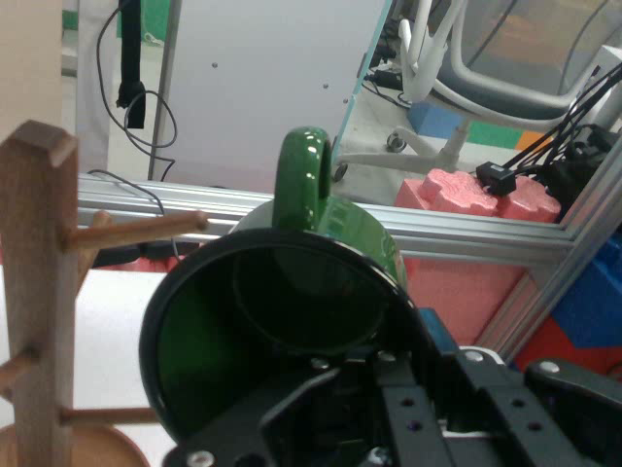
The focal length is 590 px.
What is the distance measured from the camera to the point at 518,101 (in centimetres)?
158.4

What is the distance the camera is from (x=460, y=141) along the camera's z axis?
73.25 inches

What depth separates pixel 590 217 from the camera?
104.7cm

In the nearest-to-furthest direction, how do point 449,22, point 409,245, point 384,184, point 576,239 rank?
1. point 409,245
2. point 576,239
3. point 449,22
4. point 384,184

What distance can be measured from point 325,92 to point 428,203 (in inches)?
11.17

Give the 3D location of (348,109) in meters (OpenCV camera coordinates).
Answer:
(0.064, -0.215, 1.023)

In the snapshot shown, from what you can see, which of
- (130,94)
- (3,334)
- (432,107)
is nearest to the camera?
(3,334)

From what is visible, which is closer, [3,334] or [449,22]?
[3,334]

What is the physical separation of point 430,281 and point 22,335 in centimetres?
93.0

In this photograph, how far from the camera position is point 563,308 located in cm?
116.6

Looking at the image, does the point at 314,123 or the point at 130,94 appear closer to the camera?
the point at 314,123

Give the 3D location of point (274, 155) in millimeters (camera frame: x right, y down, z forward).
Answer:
(-66, -139, 1046)

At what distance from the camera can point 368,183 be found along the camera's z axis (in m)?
2.054

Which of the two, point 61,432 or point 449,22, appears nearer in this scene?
point 61,432

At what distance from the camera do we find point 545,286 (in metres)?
1.137

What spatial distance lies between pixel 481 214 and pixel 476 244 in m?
0.105

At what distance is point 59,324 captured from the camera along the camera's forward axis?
27.7 centimetres

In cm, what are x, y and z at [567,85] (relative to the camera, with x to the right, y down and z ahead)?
(68.6, -39.7, 159.4)

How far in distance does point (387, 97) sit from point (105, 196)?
2075 millimetres

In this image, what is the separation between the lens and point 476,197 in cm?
108.0

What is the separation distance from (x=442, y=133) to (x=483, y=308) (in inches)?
54.13

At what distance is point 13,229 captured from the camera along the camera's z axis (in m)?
0.234

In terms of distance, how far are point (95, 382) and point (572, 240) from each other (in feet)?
2.854
